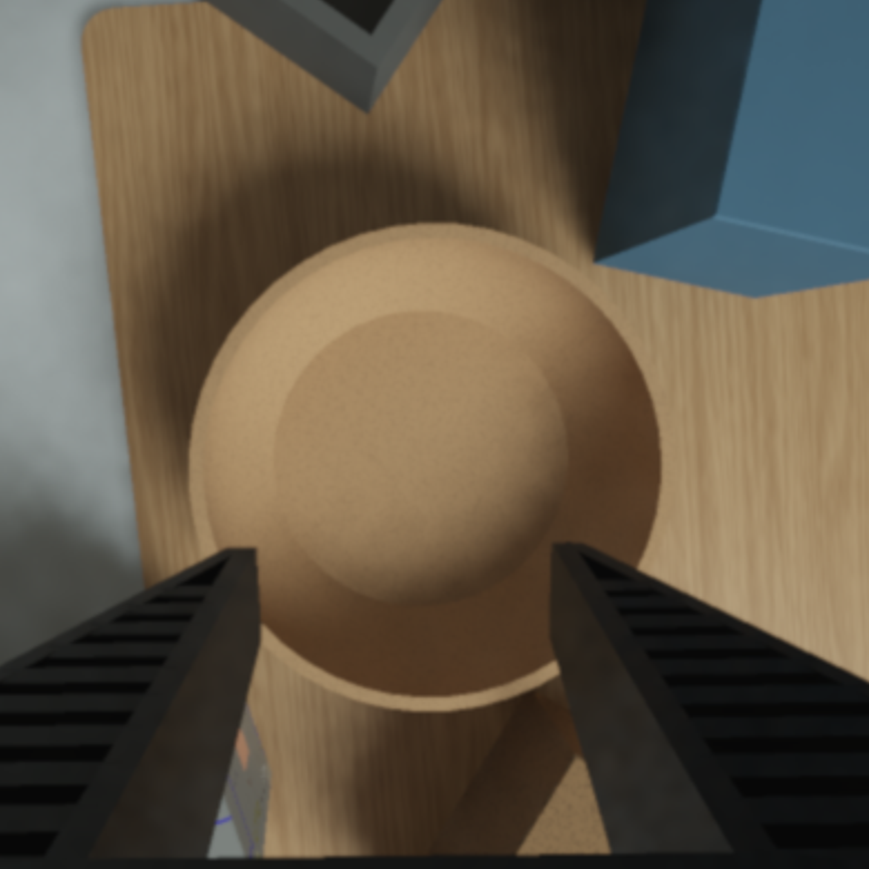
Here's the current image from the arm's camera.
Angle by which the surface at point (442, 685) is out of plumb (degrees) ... 9°
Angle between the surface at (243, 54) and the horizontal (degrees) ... 0°
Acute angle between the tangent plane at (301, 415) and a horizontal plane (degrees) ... 0°
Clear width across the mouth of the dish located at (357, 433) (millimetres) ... 139 mm
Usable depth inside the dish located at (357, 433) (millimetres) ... 38 mm
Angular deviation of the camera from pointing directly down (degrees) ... 8°
